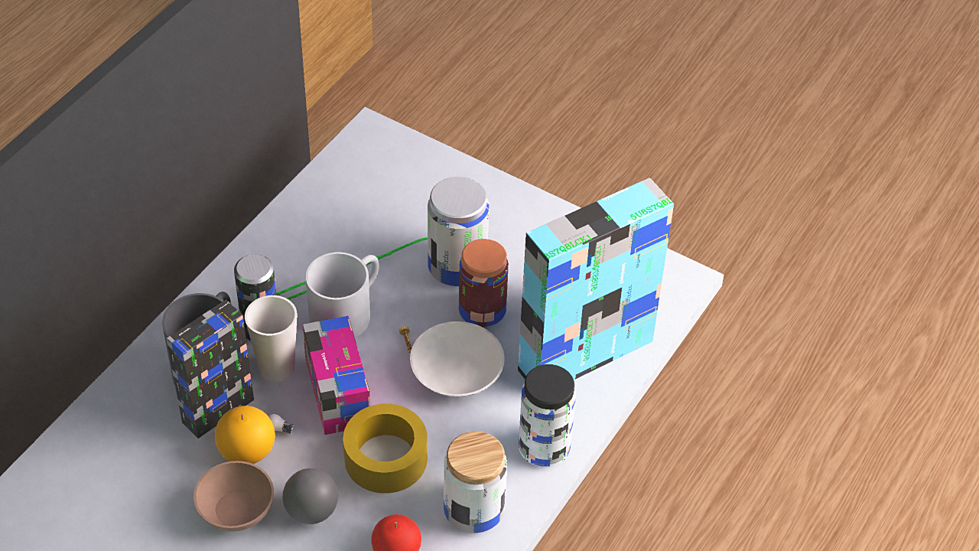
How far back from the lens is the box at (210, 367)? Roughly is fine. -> about 2.2 m
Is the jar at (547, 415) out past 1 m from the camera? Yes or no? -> yes
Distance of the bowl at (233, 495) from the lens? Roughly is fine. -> about 2.3 m
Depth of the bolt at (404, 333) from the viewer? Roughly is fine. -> about 2.4 m
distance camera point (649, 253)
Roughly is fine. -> about 2.3 m
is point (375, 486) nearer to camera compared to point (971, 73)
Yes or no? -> yes
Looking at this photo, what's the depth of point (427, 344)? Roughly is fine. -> about 2.4 m
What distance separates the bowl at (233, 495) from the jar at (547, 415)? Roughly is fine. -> about 0.4 m
